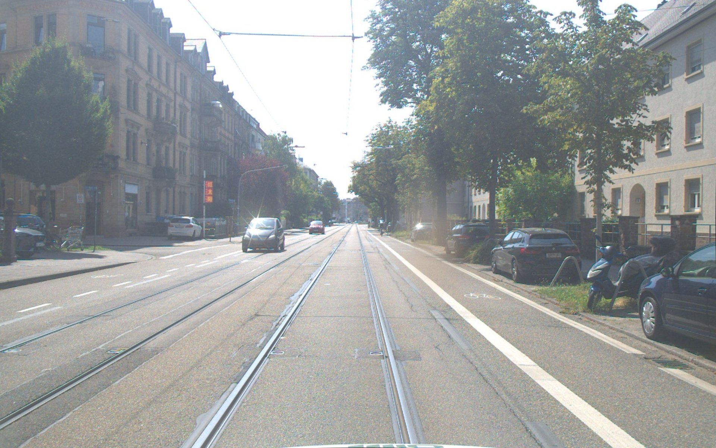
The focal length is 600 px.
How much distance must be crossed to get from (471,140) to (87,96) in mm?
17540

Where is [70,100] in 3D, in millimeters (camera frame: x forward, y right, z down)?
(26452, -12875, -5018)

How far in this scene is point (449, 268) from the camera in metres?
20.4

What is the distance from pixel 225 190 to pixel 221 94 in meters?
12.1

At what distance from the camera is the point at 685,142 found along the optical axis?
28.1m

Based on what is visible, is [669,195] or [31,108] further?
[669,195]

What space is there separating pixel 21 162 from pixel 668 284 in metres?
26.1

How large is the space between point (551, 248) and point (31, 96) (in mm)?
22450

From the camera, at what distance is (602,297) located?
11598mm

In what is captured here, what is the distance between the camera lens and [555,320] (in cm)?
1032

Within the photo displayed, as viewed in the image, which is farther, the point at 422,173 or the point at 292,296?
the point at 422,173

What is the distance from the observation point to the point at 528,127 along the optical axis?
21.7 metres

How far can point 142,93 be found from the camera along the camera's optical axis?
46399 mm

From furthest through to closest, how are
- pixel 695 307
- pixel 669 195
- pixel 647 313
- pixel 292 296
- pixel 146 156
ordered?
pixel 146 156, pixel 669 195, pixel 292 296, pixel 647 313, pixel 695 307

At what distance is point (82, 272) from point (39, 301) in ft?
21.9

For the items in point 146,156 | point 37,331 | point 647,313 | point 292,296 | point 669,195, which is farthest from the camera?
point 146,156

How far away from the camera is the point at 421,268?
19997mm

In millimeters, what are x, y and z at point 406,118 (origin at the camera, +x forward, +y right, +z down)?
(38196, 2704, -6145)

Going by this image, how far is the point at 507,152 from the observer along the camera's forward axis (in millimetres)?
24694

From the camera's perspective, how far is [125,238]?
1595 inches

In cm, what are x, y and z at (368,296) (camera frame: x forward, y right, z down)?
(1239, 9, 149)

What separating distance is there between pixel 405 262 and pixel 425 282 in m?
7.58

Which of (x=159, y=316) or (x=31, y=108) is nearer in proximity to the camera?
(x=159, y=316)
